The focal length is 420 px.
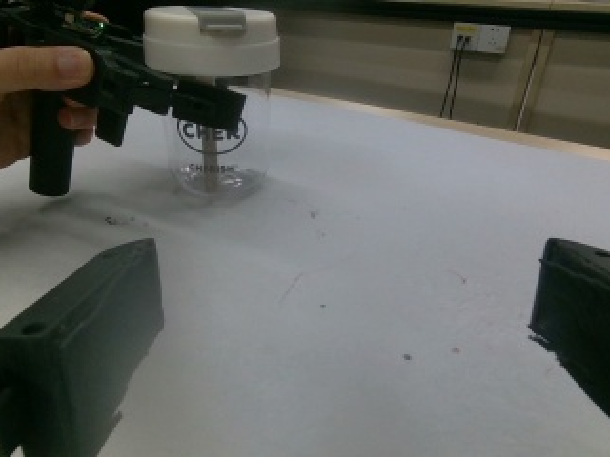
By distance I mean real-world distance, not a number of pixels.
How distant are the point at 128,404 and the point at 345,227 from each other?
0.156 m

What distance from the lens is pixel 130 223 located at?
260 millimetres

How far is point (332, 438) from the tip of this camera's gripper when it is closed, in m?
0.073

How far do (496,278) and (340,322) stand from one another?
0.093 metres

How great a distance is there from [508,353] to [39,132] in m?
0.281

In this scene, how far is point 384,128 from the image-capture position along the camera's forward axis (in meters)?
0.424

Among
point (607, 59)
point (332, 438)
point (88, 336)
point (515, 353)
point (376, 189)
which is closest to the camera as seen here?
point (88, 336)

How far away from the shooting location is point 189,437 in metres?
0.143

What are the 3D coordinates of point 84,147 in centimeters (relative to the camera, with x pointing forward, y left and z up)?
(36.7, 19.5, 7.2)

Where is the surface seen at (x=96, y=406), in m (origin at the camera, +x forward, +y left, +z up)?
(0.067, 0.034, -0.029)

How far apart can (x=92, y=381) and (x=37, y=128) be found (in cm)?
23.7

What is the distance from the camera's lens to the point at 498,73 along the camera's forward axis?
135.5 centimetres

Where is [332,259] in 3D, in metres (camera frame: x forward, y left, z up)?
(0.231, -0.016, -0.017)

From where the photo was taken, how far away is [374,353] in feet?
0.576

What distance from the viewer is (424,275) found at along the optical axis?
0.727 feet

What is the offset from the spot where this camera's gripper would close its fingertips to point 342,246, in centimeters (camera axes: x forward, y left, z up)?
(13.1, -1.2, -0.4)

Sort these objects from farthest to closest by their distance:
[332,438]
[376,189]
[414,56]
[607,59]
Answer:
[414,56] → [607,59] → [376,189] → [332,438]

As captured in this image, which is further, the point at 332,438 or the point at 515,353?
the point at 515,353

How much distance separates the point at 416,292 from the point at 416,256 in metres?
0.032

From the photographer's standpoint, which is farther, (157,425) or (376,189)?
(376,189)

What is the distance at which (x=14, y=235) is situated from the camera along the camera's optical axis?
0.247 m

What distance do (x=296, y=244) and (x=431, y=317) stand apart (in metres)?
0.087

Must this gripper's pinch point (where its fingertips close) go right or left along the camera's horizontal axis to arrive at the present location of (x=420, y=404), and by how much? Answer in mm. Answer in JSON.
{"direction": "right", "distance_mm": 33}

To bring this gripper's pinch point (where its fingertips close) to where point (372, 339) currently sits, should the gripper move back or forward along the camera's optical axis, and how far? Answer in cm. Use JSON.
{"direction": "forward", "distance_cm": 6.9}

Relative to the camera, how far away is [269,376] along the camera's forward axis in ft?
0.540

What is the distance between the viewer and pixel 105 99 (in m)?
0.209

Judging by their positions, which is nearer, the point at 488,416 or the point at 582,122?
the point at 488,416
